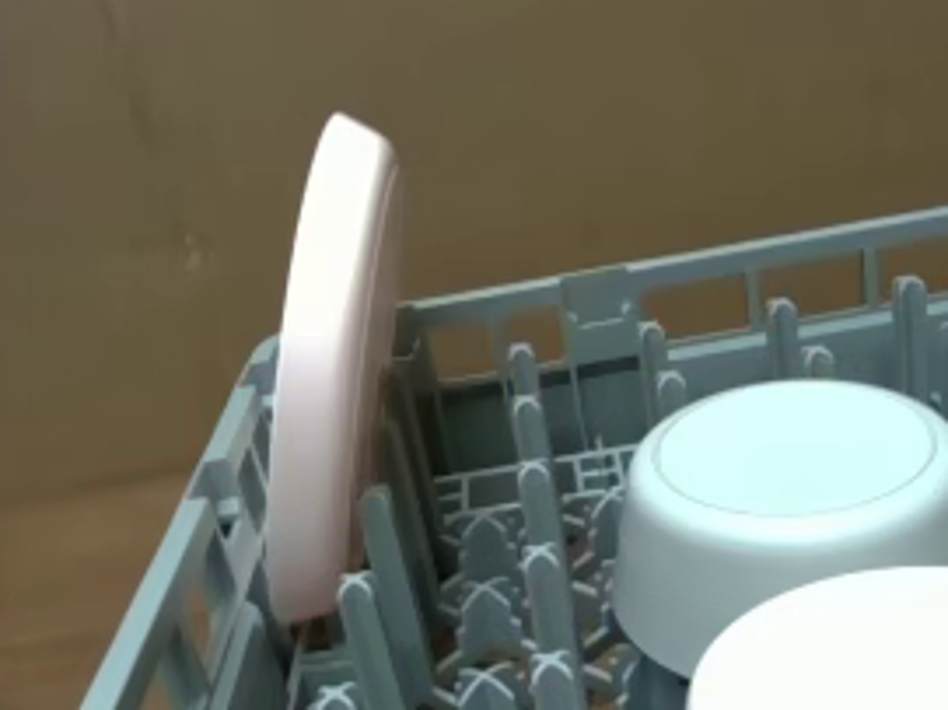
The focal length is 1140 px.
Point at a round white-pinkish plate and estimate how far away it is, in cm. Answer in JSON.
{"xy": [337, 316], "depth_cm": 33.3}
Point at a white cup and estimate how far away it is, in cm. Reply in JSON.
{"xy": [806, 473], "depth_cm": 31.6}
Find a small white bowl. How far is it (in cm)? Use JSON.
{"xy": [935, 704], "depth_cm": 22.4}
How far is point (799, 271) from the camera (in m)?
0.50
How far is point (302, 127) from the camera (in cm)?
57.0
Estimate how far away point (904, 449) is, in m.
0.32
